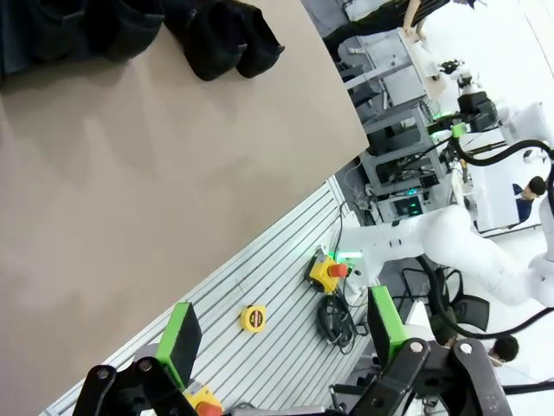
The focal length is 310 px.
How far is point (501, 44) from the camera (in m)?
2.53
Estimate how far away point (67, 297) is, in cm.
31.8
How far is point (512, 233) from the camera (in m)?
3.23
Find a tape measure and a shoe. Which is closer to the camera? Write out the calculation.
Tape measure: pixel (253, 316), depth ~ 67.8 cm
Shoe: pixel (262, 52), depth ~ 55.7 cm
Depths: 55.7 < 67.8
Closer to the camera: shoe
